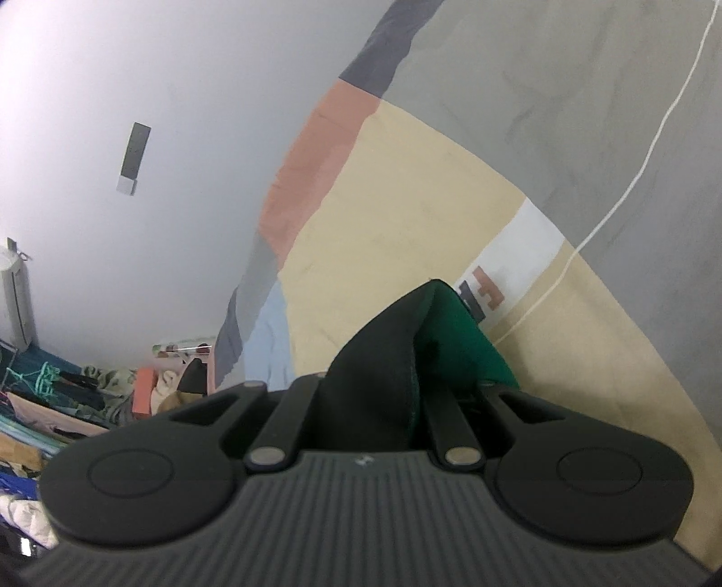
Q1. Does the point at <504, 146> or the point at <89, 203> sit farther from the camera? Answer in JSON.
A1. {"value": "point at <89, 203>"}

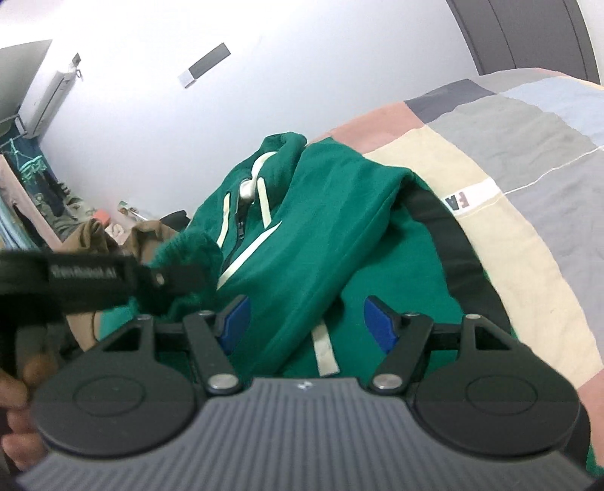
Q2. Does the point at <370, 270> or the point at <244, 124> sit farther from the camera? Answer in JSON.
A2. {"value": "point at <244, 124>"}

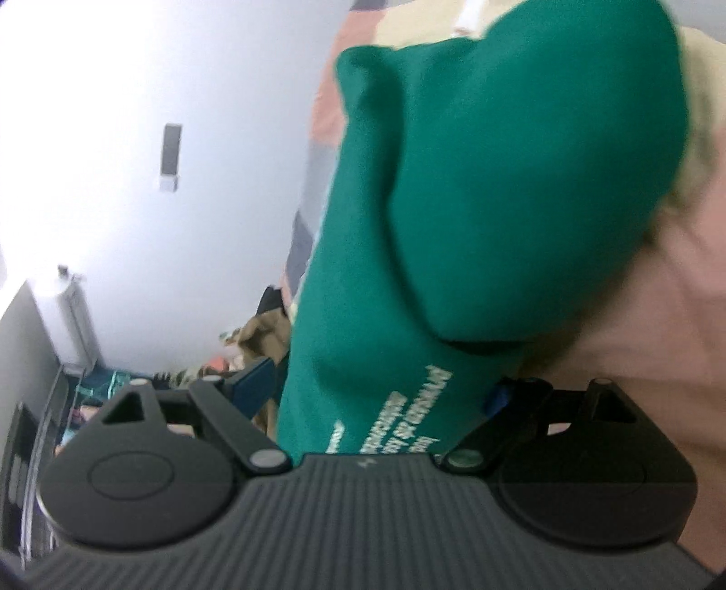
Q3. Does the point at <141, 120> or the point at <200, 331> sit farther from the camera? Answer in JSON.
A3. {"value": "point at <200, 331>"}

